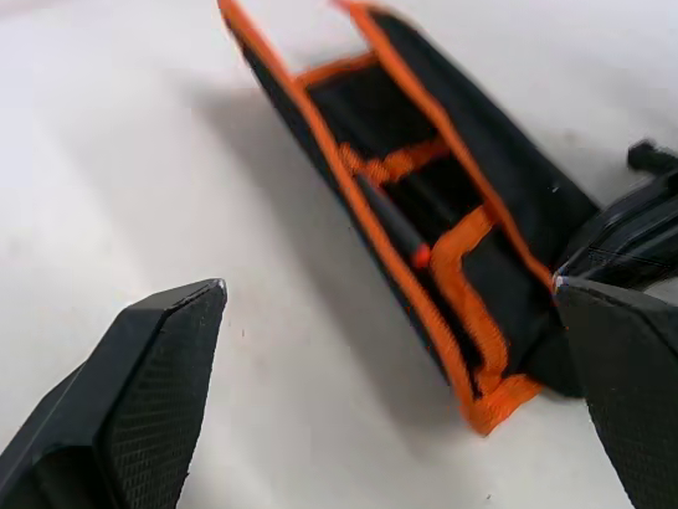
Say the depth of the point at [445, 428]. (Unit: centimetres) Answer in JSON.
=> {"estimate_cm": 14.3}
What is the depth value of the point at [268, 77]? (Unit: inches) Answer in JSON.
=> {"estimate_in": 7.4}
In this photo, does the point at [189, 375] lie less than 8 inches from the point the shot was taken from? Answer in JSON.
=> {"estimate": true}
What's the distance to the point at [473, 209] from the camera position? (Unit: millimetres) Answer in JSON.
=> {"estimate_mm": 175}
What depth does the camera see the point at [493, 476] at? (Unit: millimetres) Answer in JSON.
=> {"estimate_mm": 137}
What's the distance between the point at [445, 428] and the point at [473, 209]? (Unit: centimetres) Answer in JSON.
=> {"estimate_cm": 7.7}
